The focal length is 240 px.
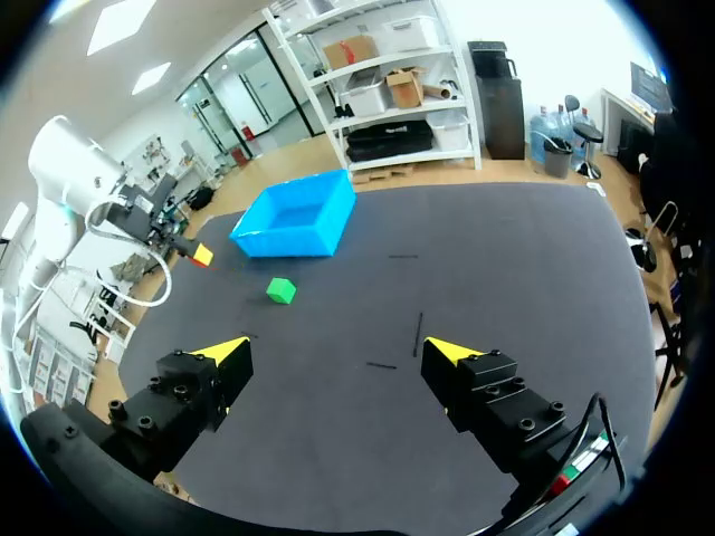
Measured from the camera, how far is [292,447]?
0.699 feet

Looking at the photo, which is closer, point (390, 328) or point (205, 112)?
point (390, 328)

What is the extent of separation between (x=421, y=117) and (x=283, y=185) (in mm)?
1768

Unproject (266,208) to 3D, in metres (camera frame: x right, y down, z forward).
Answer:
(-0.186, -0.124, 0.534)

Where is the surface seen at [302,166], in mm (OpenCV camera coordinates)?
(-521, -1143, 2716)

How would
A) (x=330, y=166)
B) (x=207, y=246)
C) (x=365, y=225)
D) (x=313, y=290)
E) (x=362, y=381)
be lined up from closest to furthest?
1. (x=362, y=381)
2. (x=313, y=290)
3. (x=365, y=225)
4. (x=207, y=246)
5. (x=330, y=166)

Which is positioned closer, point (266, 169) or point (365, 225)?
point (365, 225)

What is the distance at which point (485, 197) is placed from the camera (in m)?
0.36

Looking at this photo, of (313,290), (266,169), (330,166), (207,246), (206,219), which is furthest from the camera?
(266,169)

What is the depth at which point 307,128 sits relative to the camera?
3.32m

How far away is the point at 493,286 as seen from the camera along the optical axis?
0.842 ft

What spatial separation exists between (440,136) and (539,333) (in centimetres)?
169.0

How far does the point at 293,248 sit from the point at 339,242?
3.25 inches

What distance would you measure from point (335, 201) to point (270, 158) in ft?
12.55

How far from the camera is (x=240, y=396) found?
0.28 m

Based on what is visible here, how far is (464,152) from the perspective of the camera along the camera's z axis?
1468 millimetres

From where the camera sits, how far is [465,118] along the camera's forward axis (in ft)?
4.43

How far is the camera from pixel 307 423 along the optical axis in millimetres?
231

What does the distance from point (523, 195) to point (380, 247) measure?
283mm

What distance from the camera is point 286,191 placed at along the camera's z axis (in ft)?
1.71

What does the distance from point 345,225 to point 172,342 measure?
476 millimetres

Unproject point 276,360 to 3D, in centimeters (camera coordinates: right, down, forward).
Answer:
(-9.8, 14.4, 30.9)

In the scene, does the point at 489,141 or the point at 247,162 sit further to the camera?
the point at 247,162
